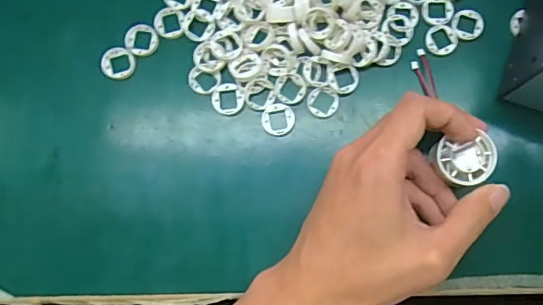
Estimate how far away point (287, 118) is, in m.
0.354
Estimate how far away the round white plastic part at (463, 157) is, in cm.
32.1
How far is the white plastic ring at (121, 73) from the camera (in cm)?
36.2
